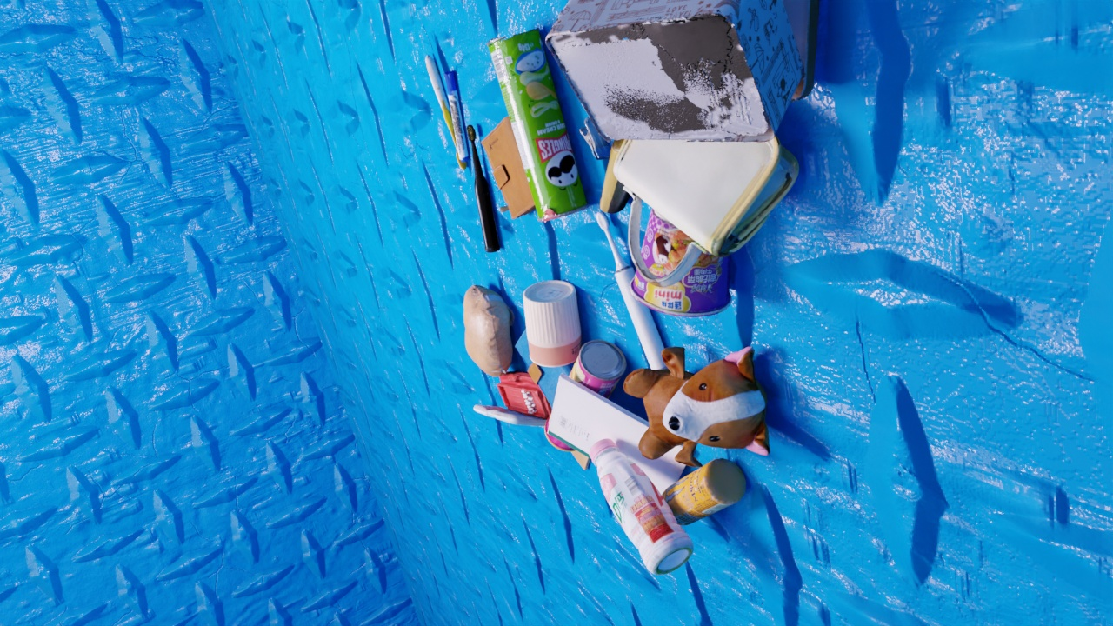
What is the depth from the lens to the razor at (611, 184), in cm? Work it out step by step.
Edges: (626, 140), (612, 213)
True span across the line of sight: about 8.6 cm
Apparent span = sqrt((626 - 612)^2 + (213 - 140)^2) = 74 px
Focal length: about 800 px
Depth = focal length * true span / apparent span = 800 * 8.6 / 74 = 93.0 cm
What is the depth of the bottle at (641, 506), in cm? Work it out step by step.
Edges: (598, 441), (677, 569)
True span across the line of sight: about 20.2 cm
Apparent span = sqrt((677 - 598)^2 + (569 - 441)^2) = 150 px
Depth = focal length * true span / apparent span = 800 * 20.2 / 150 = 107.7 cm
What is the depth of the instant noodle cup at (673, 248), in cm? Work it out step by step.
Edges: (654, 212), (654, 310)
True span across the line of sight: about 10.4 cm
Apparent span = 310 - 212 = 98 px
Depth = focal length * true span / apparent span = 800 * 10.4 / 98 = 84.9 cm
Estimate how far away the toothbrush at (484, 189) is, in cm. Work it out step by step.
Edges: (471, 125), (494, 251)
True span across the line of sight: about 20.8 cm
Apparent span = sqrt((494 - 471)^2 + (251 - 125)^2) = 128 px
Depth = focal length * true span / apparent span = 800 * 20.8 / 128 = 130.0 cm
